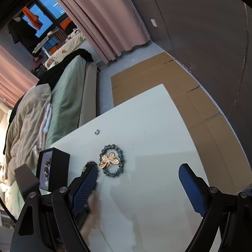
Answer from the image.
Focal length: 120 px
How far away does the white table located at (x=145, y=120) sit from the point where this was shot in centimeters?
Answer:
Maybe 23.6 cm.
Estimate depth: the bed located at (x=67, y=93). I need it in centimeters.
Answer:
Roughly 66.8 cm.
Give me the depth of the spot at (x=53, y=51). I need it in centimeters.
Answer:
That's 138.3 cm.
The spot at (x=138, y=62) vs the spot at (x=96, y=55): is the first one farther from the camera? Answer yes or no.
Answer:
no
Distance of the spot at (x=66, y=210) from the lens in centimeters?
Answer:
I'd say 5.0 cm.
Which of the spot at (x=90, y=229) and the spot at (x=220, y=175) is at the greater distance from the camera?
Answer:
Probably the spot at (x=220, y=175).
